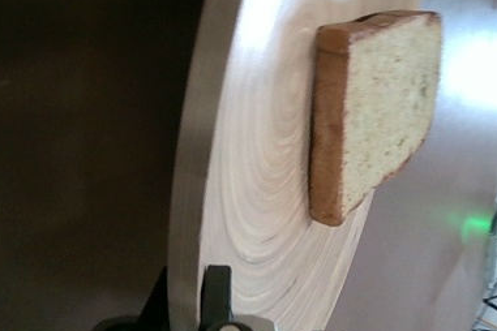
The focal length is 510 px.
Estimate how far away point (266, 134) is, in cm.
21.9
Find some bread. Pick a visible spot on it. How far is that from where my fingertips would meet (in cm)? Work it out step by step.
Where the fingertips would meet: at (194, 295), depth ≈ 16.4 cm
Bread: at (376, 63), depth ≈ 25.6 cm
Forward = object depth - fingertip depth = 25.6 - 16.4 = 9.2 cm
Right of the fingertips ≈ 8.6 cm
Down from the fingertips ≈ -8.3 cm
Straight-line distance = √(forward² + right² + down²) = √(9.2² + 8.6² + (-8.3)²) = 15.1 cm
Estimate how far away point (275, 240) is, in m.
0.239
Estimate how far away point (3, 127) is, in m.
0.157
